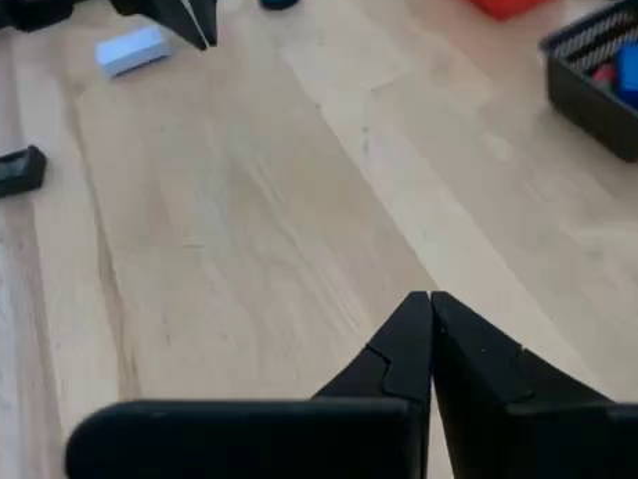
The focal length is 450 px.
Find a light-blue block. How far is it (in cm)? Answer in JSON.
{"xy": [140, 47], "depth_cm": 41.6}
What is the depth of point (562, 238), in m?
0.298
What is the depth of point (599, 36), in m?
0.348
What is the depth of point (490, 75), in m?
0.384
